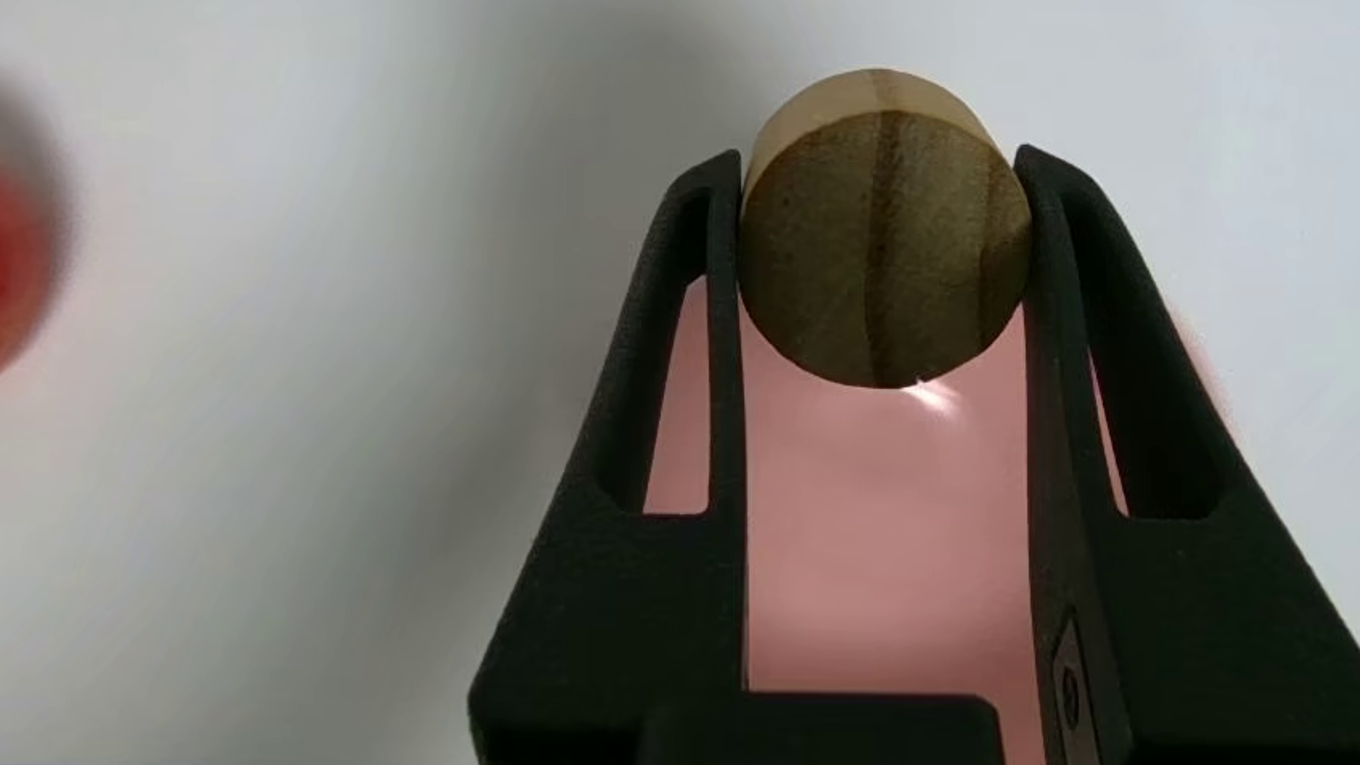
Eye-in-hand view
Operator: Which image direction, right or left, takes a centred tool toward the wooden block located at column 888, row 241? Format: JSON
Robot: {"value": "right"}
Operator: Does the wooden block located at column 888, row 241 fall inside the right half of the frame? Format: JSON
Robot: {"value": "yes"}
